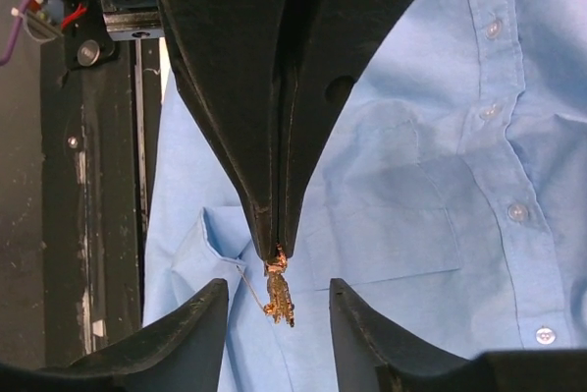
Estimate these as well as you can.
From the wrist camera, does the garment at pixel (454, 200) show up left or right of the gripper?
1. right 2. left
1
What's the camera's distance to the garment?
1. 271 mm 2. 134 mm
1
